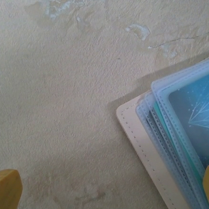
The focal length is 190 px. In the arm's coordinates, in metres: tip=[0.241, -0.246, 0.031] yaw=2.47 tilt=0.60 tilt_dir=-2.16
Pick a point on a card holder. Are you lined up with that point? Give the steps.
Card holder: pixel (146, 153)
Where the gripper would land, going straight down: (112, 169)
Offset right in the image ≈ 0.020 m
Offset up in the image ≈ 0.010 m
Image right, in the arm's axes = (cos(yaw), sin(yaw)) = (cos(2.47), sin(2.47)) = (-0.783, 0.622)
Image up, in the arm's axes = (-sin(yaw), cos(yaw)) = (-0.622, -0.783)
Move = offset right × image right + offset up × image up = 0.020 × (-0.783, 0.622) + 0.010 × (-0.622, -0.783) = (-0.022, 0.005) m
Target = tip + move = (0.241, -0.246) + (-0.022, 0.005) = (0.219, -0.241) m
Distance to move = √((-0.022)² + 0.005²) = 0.023 m
Lined up (within 0.02 m)? 0.023 ≥ 0.02, so no
